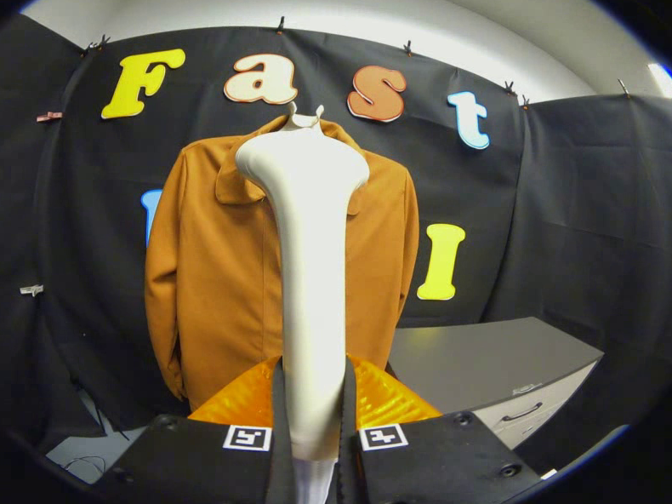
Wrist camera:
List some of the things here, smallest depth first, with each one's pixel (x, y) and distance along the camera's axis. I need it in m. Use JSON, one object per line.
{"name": "grey drawer cabinet", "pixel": [514, 375], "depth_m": 0.342}
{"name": "brown jacket", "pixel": [213, 292], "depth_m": 0.387}
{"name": "yellow letter", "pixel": [146, 71], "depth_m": 0.640}
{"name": "yellow letter", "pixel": [272, 84], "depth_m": 0.735}
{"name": "blue letter", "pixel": [468, 111], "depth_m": 0.842}
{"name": "yellow letter", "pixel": [446, 238], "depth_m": 0.908}

